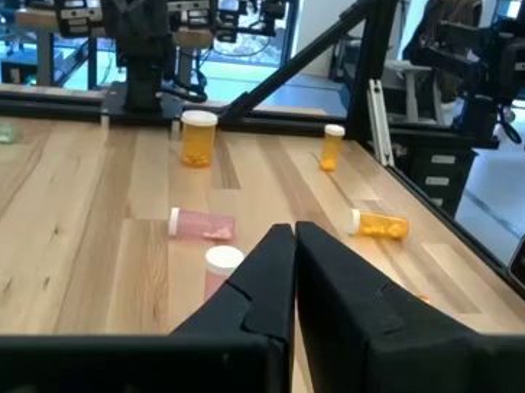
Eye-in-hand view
The horizontal offset in the image from the tool tip to the white cap at (223, 256) is 2.9 centimeters to the left.
The fingertips would draw level with the white cap at (223, 256) after a forward move of 18.4 centimeters.
